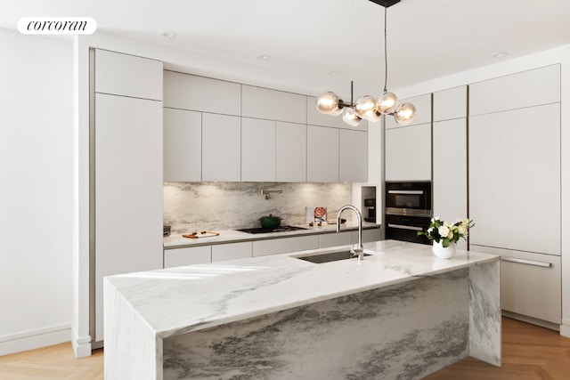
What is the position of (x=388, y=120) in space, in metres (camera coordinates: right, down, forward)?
(1.45, -0.97, 5.24)

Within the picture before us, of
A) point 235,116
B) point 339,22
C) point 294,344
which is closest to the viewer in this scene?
point 294,344

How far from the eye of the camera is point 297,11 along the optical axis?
112 inches

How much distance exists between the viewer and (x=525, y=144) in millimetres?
3828

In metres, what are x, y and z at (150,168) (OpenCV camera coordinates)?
(-1.25, -0.20, 3.48)

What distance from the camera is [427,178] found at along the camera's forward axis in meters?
4.73

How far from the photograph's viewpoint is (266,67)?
13.7 feet

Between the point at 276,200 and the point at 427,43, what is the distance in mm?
2545

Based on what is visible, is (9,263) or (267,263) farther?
(9,263)

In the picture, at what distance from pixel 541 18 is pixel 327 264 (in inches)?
103

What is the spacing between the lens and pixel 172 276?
2.21 metres

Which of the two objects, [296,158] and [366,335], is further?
[296,158]

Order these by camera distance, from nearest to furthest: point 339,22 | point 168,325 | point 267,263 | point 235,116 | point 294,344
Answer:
point 168,325, point 294,344, point 267,263, point 339,22, point 235,116

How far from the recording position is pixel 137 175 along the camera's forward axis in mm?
3410

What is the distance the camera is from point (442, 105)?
15.0ft

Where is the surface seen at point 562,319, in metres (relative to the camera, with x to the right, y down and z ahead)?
(2.66, 1.24, 3.59)

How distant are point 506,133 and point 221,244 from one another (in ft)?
10.6

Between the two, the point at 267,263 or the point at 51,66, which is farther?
the point at 51,66

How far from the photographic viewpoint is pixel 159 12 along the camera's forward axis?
112 inches

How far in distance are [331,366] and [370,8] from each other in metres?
2.51

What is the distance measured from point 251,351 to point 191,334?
14.1 inches

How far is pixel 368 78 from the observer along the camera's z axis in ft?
15.3

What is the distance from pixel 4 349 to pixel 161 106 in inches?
98.9
